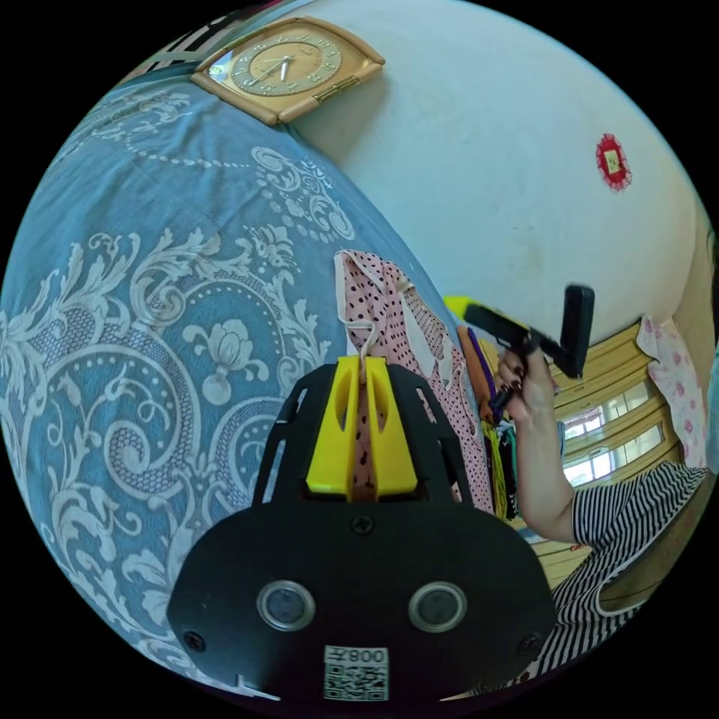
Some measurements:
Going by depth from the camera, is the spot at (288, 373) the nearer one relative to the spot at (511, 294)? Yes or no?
yes
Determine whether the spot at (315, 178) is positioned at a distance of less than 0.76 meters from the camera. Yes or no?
yes
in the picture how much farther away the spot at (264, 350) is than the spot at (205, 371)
About 0.047 meters further away.
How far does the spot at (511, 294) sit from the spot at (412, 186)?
Around 0.839 meters.
